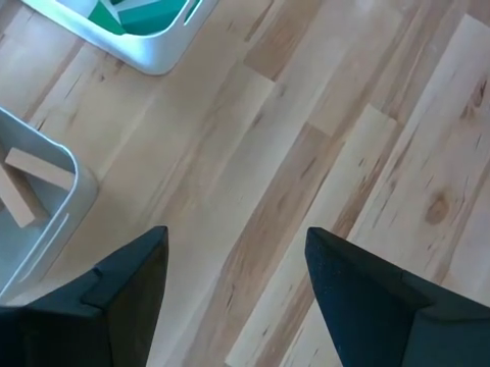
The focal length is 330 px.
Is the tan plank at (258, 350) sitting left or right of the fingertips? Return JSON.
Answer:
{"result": "right"}
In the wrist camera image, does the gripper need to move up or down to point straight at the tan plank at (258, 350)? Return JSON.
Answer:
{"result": "down"}
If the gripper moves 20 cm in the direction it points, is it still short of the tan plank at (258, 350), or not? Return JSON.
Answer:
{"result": false}
